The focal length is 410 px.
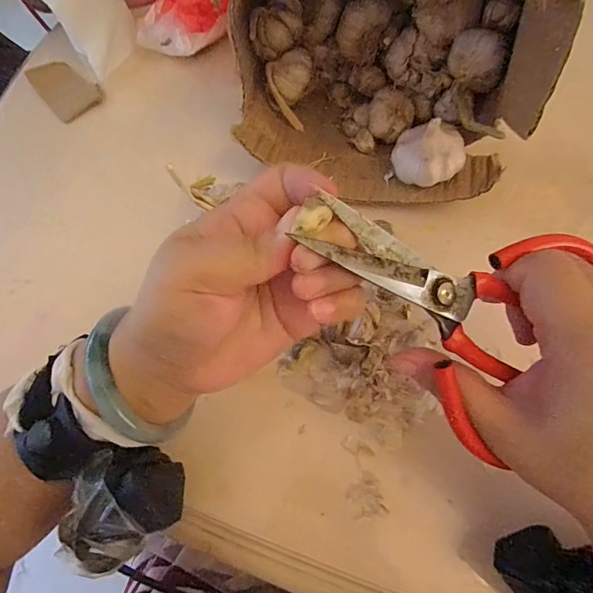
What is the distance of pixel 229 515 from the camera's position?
0.914ft

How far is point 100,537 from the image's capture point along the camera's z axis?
0.208 metres

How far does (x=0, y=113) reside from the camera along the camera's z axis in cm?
44.9

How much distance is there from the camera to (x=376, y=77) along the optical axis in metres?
0.392

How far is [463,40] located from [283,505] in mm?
380

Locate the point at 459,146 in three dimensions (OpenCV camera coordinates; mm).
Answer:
(129, -120, 326)

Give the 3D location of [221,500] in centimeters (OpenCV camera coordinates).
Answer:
(-5.2, 14.1, 28.2)

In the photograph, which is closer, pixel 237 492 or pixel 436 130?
pixel 237 492

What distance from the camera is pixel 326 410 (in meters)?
0.294

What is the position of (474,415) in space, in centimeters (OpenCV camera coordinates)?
(8.3, 5.5, 19.0)

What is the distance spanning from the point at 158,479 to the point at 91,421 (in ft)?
0.154

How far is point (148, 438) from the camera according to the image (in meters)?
0.213

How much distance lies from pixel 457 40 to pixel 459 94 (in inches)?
1.72

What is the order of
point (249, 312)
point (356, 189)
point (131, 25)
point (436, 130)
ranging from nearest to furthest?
point (249, 312)
point (436, 130)
point (356, 189)
point (131, 25)

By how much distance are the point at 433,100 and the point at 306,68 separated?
4.65 inches

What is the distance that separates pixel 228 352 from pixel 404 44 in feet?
1.077

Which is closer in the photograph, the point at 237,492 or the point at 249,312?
the point at 249,312

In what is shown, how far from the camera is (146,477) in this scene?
21.4cm

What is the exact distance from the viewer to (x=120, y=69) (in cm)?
45.9

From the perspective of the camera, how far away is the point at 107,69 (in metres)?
0.453

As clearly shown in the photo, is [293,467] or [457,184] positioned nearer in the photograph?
[293,467]

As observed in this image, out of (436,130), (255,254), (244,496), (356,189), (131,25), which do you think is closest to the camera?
(255,254)

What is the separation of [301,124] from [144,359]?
293 mm
